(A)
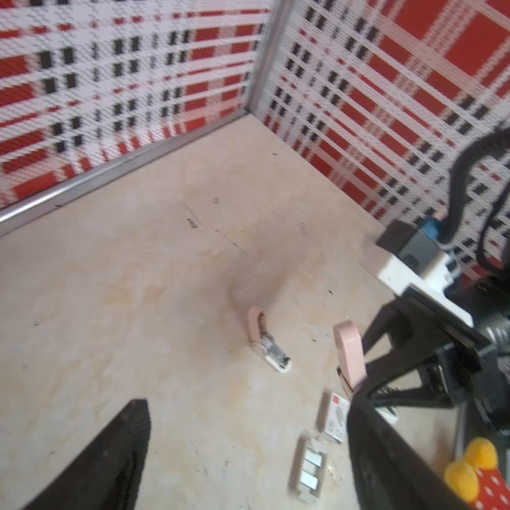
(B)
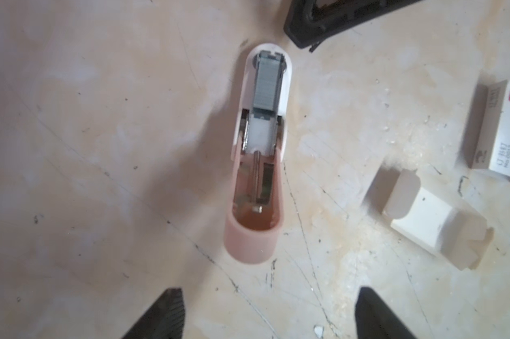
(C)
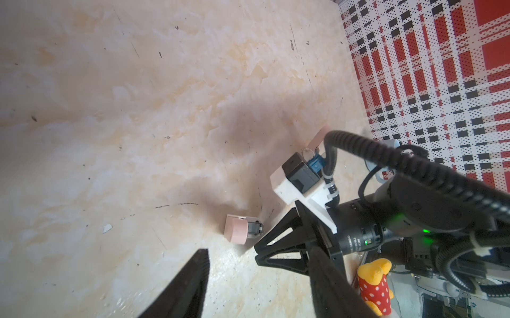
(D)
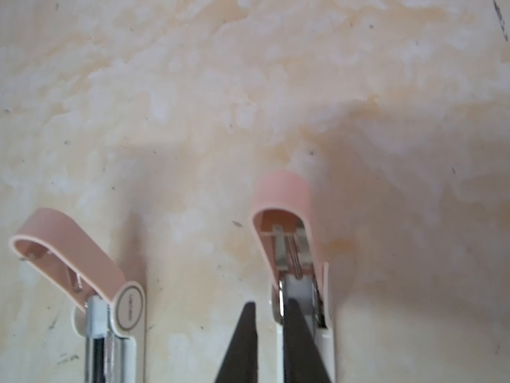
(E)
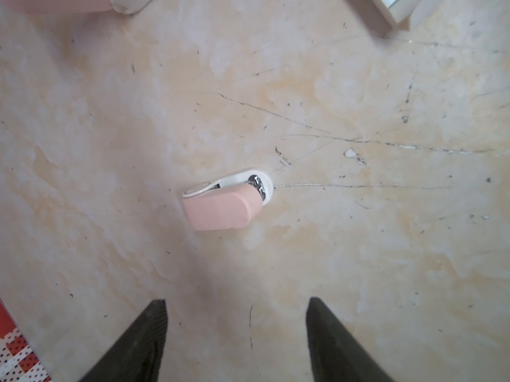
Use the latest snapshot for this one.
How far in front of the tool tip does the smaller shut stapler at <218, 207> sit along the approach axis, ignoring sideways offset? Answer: Approximately 60 millimeters.
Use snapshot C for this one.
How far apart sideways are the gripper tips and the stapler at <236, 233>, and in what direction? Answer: 26 millimeters to the left.
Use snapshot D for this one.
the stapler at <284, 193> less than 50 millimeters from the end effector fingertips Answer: Yes.
